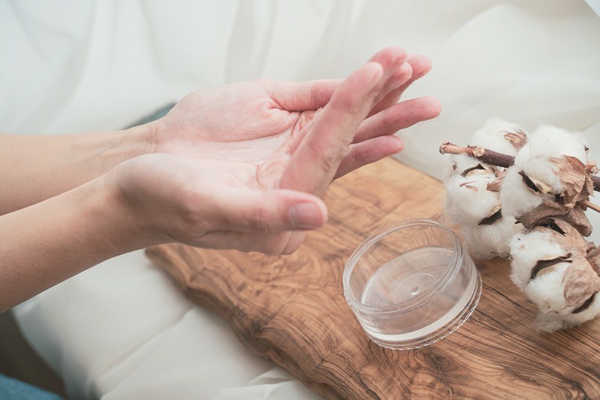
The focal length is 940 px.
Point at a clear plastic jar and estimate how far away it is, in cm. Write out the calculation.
Position in the image: (412, 285)
Opposite edges: (349, 303), (473, 266)
Size in pixels = √((473 − 349)² + (303 − 266)²) = 129 px
Actual size ≈ 7.4 cm
Depth = focal length × actual size / size in pixels = 940 × 7.4 / 129 = 53.9 cm
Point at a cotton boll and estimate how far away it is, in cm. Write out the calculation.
Position in the image: (544, 153)
Opposite edges: (528, 177), (572, 133)
Size in pixels = √((572 − 528)² + (177 − 133)²) = 62 px
Actual size ≈ 3.0 cm
Depth = focal length × actual size / size in pixels = 940 × 3.0 / 62 = 45.5 cm
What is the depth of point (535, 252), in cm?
45.0
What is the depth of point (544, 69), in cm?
63.2
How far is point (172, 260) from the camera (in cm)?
60.7
